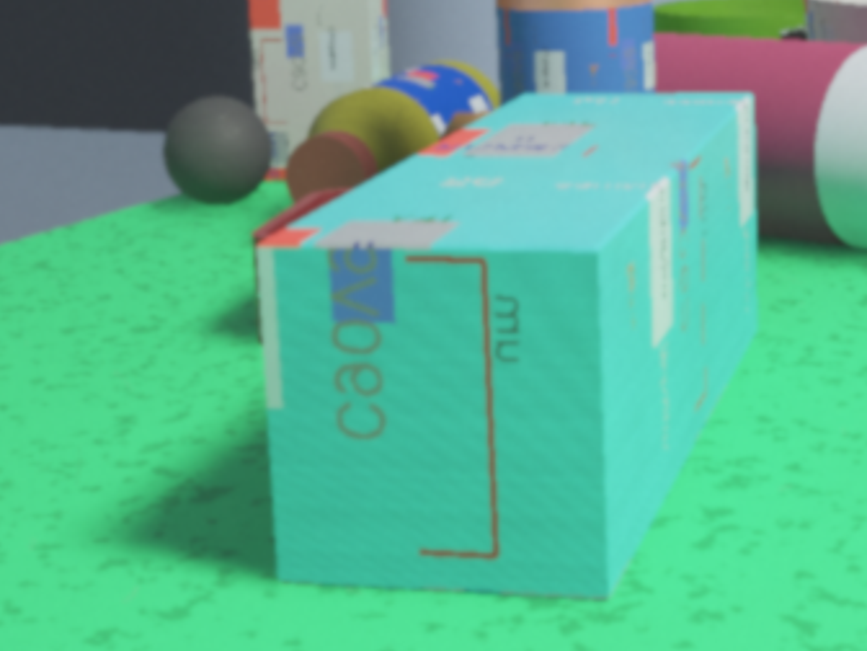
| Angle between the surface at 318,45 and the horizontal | 90° |
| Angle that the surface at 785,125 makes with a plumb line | 19° |
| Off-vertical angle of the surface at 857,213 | 30° |
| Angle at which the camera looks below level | 14° |
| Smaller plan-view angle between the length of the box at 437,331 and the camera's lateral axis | 73° |
